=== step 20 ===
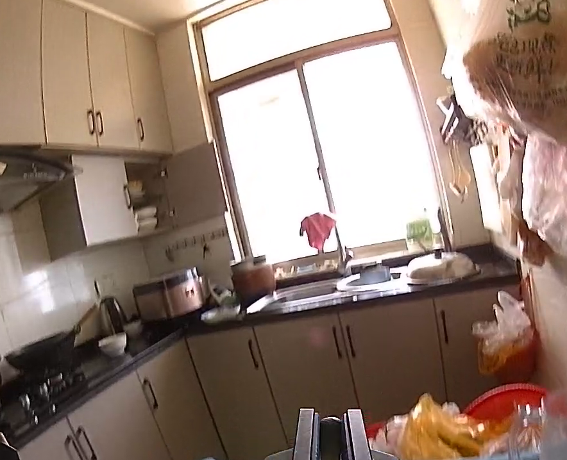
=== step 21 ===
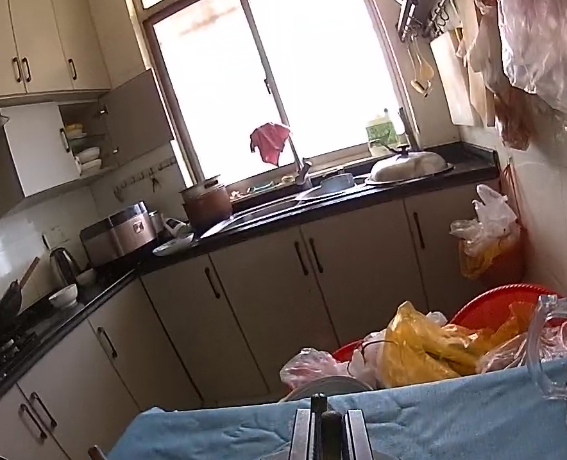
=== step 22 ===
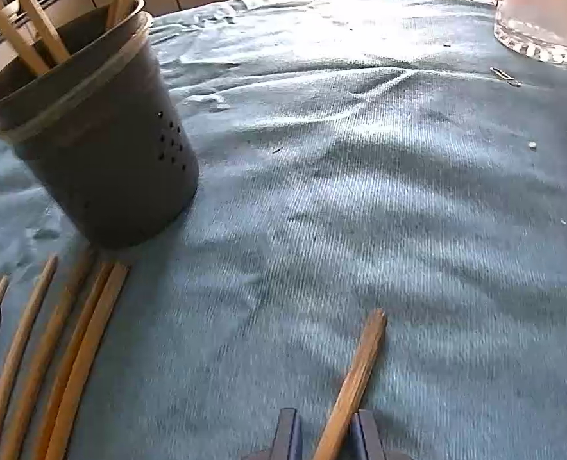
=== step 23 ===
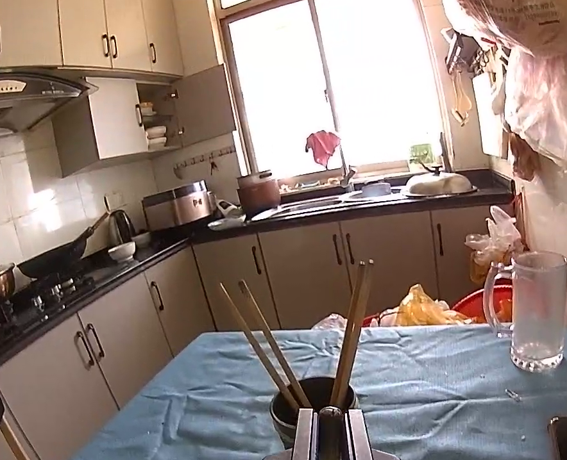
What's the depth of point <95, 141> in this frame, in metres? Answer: 1.70 metres
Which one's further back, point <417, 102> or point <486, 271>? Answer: point <417, 102>
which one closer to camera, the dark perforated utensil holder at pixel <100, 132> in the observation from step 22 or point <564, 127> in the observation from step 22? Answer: the dark perforated utensil holder at pixel <100, 132> in the observation from step 22
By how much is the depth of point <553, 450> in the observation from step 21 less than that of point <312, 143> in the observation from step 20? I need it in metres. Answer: 1.91 metres
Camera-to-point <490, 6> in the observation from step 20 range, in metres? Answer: 0.43 metres
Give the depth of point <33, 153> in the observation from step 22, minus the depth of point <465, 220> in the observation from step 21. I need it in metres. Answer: -0.97 metres
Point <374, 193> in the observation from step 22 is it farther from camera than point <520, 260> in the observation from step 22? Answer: yep
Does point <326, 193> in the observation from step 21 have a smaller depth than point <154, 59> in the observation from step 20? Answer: yep
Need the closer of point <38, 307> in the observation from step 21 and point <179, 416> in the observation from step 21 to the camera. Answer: point <179, 416> in the observation from step 21
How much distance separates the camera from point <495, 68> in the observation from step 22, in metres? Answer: 0.25 metres
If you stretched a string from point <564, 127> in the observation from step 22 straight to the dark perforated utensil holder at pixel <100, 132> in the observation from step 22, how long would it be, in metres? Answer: 0.25 metres
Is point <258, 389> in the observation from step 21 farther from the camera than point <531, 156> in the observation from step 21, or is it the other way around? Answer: point <258, 389> in the observation from step 21
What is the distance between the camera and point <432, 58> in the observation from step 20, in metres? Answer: 1.81 metres
